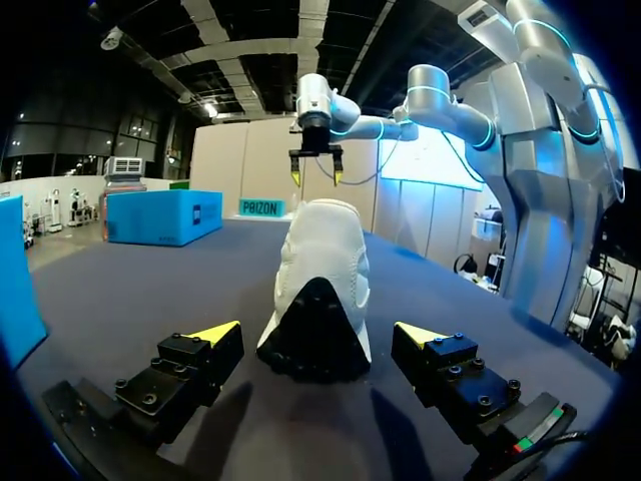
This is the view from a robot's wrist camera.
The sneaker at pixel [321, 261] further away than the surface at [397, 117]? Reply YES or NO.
NO
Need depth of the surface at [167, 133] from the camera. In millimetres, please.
4468 mm
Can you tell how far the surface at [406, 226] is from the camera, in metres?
2.330 m
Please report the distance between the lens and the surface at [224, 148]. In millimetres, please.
2293 mm
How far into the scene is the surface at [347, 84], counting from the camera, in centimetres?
427.5 cm
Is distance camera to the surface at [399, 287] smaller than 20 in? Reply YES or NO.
YES
